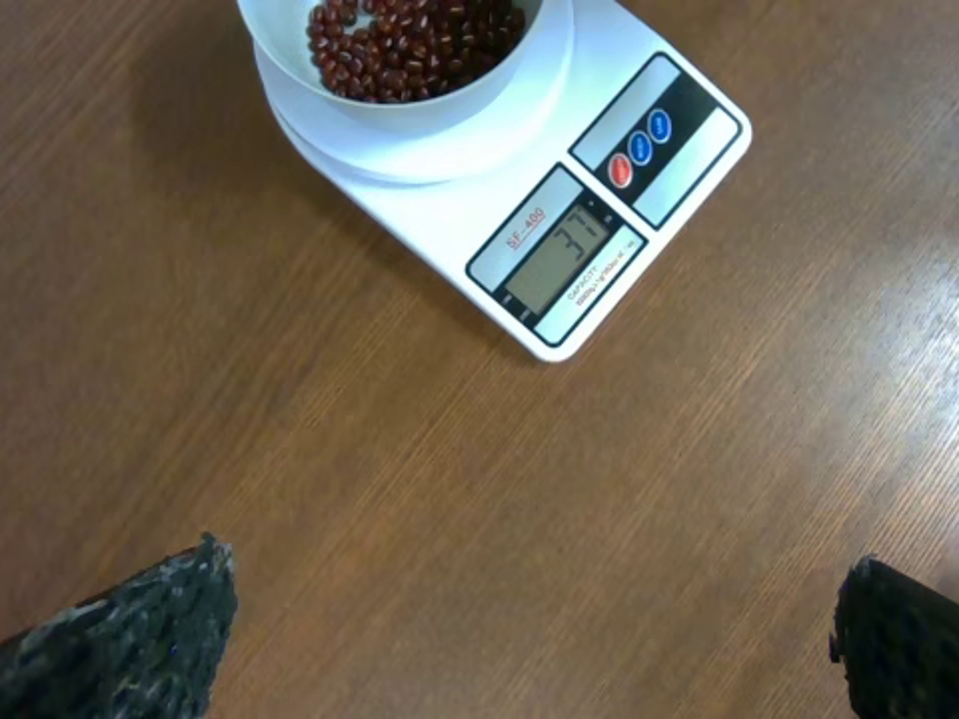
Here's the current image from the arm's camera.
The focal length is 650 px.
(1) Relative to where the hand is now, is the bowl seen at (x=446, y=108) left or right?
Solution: My answer: left.
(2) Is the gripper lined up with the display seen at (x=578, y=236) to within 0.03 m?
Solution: yes
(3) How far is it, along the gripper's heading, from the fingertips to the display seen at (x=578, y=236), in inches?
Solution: About 8.7 in, forward only.
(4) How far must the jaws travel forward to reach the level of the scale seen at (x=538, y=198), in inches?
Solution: The scale seen at (x=538, y=198) is 9.0 in ahead.
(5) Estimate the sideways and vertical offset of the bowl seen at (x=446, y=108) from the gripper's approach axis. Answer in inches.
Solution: It's 1.5 in to the left and 2.0 in up.
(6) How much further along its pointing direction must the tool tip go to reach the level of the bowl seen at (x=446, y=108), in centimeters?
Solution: Looks like 19.4 cm.
